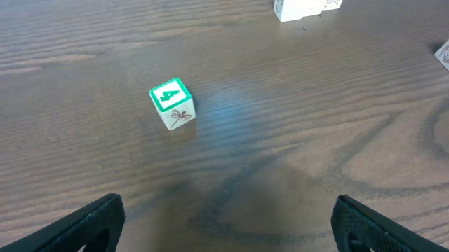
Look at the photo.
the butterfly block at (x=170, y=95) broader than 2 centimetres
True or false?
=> True
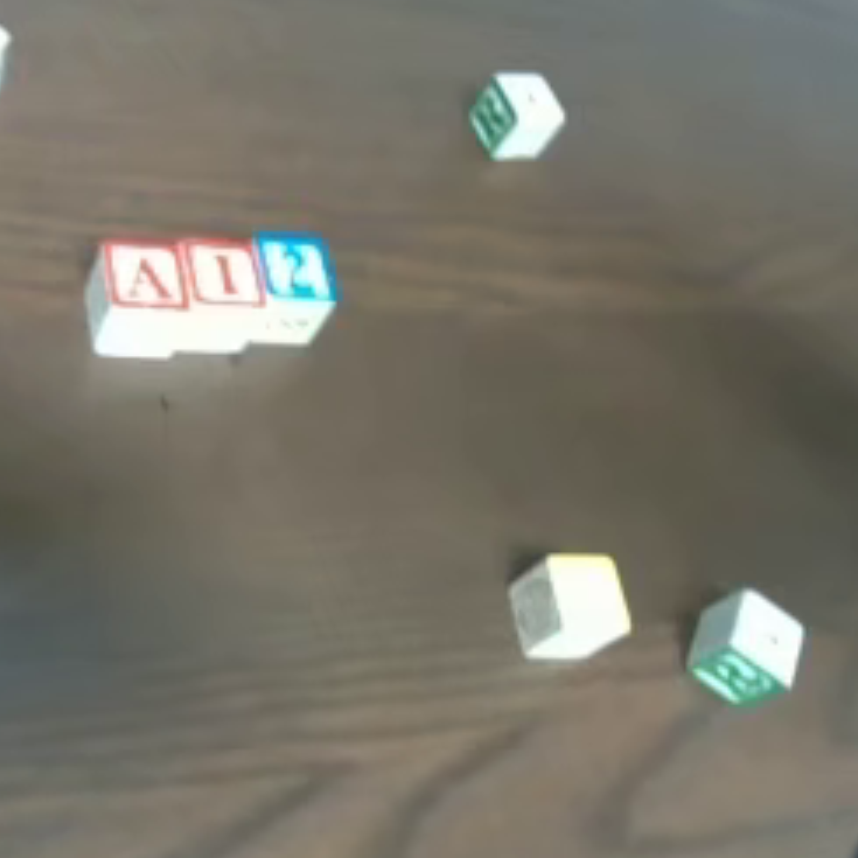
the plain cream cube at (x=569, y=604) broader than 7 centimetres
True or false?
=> False
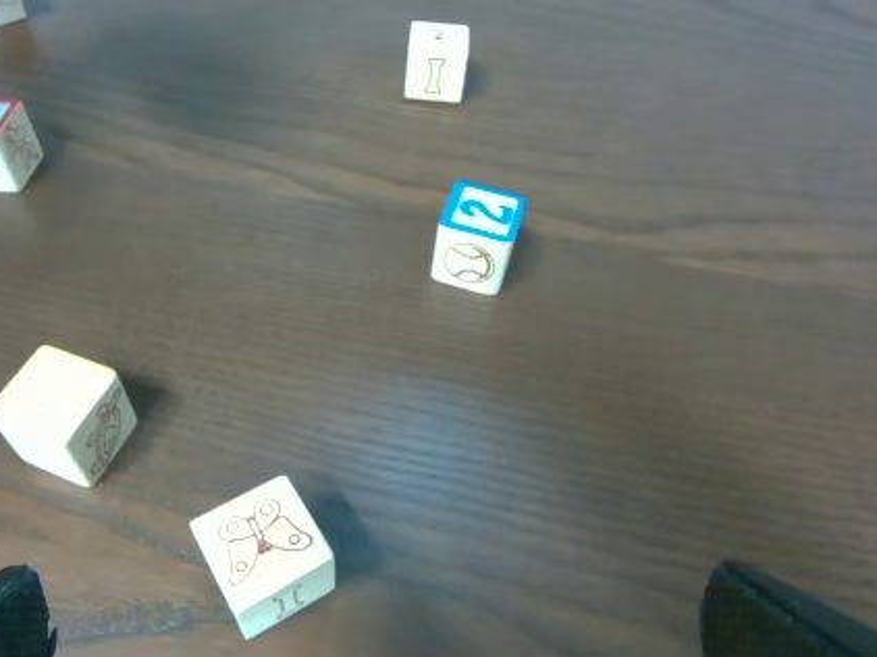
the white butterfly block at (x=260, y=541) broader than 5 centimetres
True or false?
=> False
